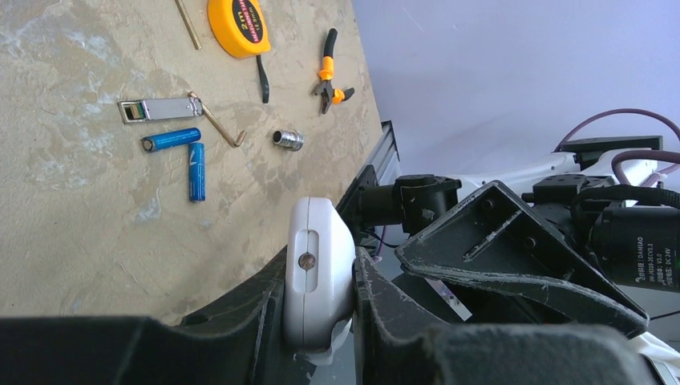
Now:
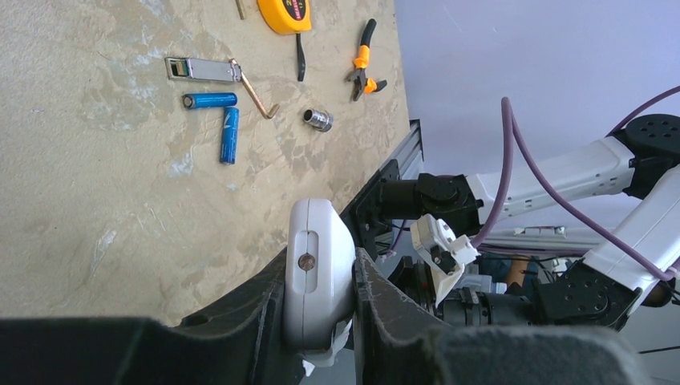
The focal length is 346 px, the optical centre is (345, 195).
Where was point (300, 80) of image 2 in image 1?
[265, 102]
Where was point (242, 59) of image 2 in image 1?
[202, 90]
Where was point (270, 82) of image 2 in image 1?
[234, 109]
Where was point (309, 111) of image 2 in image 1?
[278, 133]
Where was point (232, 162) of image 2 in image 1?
[202, 199]
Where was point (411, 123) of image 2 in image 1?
[383, 125]
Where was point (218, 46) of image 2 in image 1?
[174, 81]
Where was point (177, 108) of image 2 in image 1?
[137, 153]
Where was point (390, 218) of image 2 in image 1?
[372, 225]
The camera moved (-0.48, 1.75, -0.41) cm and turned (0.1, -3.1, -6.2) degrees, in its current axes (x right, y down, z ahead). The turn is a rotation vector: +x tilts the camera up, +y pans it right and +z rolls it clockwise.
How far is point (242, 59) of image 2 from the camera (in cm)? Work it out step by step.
Same point in image 1: (202, 90)
Lens distortion: small
With the camera's turn undone = (202, 90) rotated by (-0.1, 3.1, 6.2) degrees = (235, 79)
Parallax in y = 79 - 59 = 20 px
Pixels from centre = 79 - 195 = -116 px
Depth = (focal length * move down - pixels from centre * move ahead) / parallax = (346 * 1.75 - (-116) * (-0.41)) / 20 = (605.5 - 47.56) / 20 = 557.94 / 20 = 27.9 cm
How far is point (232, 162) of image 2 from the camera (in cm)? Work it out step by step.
Same point in image 1: (202, 199)
Lens distortion: small
With the camera's turn undone = (202, 199) rotated by (-0.1, 3.1, 6.2) degrees = (224, 185)
Parallax in y = 185 - 162 = 23 px
Pixels from centre = 185 - 195 = -10 px
Depth = (focal length * move down - pixels from centre * move ahead) / parallax = (346 * 1.75 - (-10) * (-0.41)) / 23 = (605.5 - 4.1) / 23 = 601.4 / 23 = 26.1 cm
